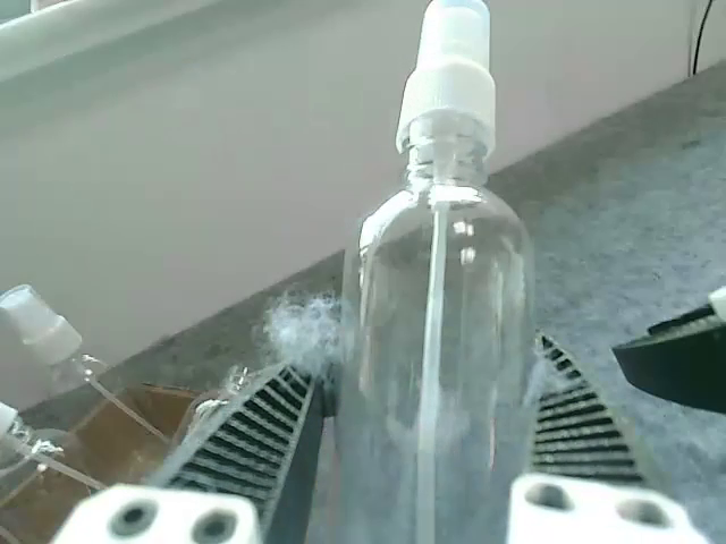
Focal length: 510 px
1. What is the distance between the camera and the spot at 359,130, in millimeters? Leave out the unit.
470
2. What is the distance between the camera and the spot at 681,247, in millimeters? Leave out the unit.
337
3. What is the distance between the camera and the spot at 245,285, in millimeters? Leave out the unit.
481
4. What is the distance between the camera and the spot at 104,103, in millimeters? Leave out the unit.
388
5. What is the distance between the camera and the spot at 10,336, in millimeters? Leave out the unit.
420
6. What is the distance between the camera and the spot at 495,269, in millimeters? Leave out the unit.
101
